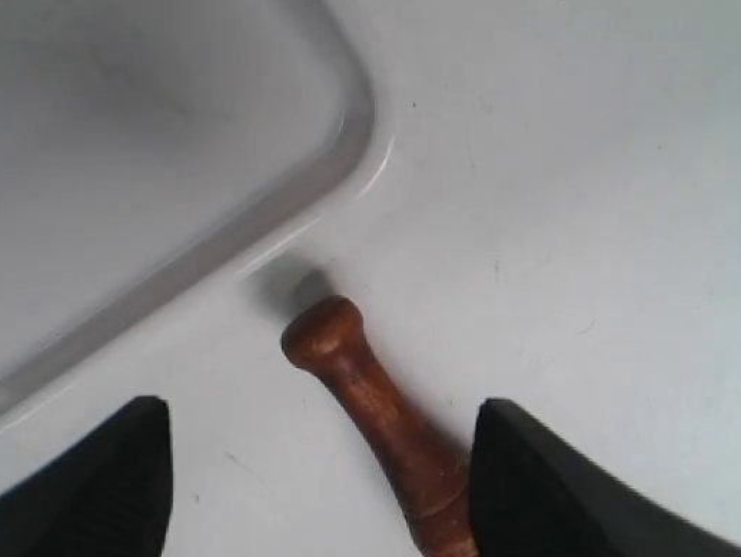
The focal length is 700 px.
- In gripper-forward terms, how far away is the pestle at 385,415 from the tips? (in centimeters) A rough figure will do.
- approx. 7 centimeters
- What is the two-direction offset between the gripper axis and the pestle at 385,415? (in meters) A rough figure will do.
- right: 0.02 meters, then down: 0.03 meters
